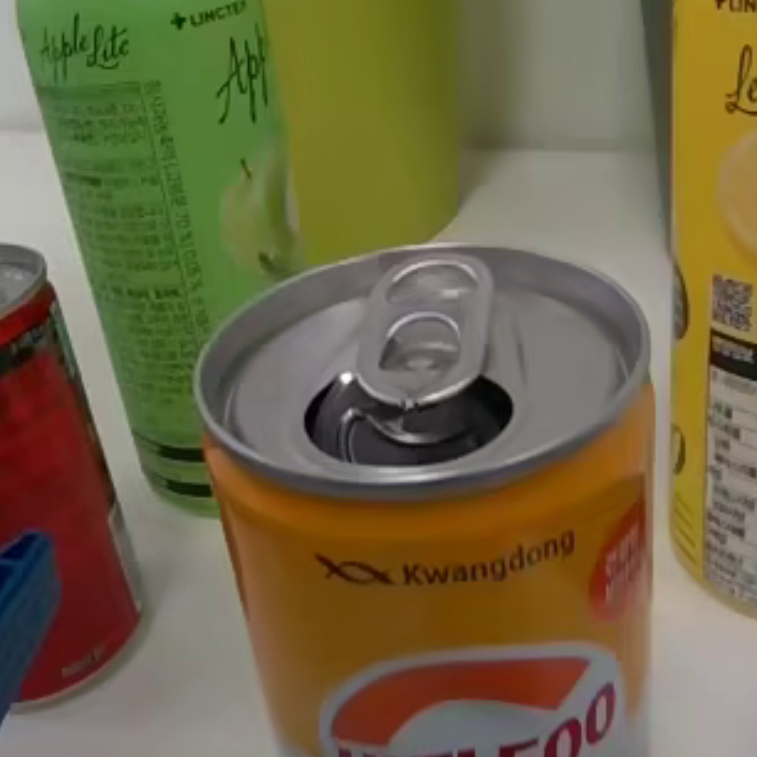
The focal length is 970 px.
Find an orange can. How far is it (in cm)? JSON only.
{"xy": [444, 637], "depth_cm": 9.7}
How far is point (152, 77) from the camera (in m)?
0.236
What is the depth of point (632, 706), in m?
0.115
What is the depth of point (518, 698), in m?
0.102
